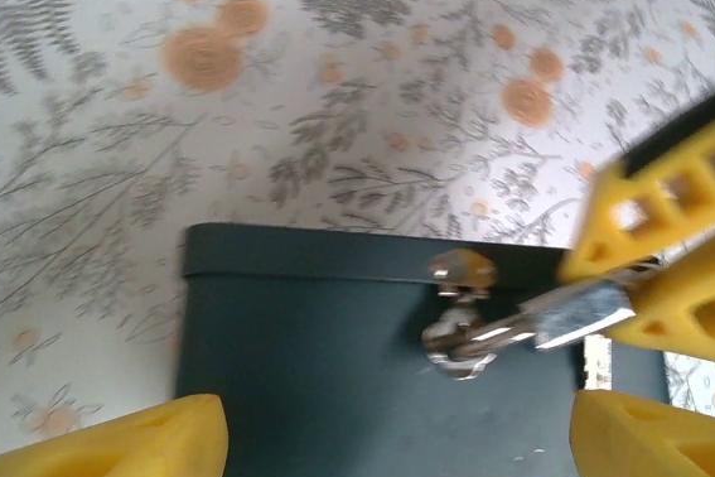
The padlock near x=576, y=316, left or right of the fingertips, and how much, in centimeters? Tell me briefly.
Probably 4.7 centimetres to the right.
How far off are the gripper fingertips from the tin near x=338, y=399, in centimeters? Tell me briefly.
About 4.9 centimetres from the tin near x=338, y=399.
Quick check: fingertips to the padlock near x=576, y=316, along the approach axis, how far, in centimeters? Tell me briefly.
3.8 centimetres ahead.
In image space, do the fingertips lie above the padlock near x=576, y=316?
No.
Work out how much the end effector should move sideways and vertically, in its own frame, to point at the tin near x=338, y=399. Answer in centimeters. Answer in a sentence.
The gripper should go 1.7 centimetres to the left and 3.0 centimetres down.
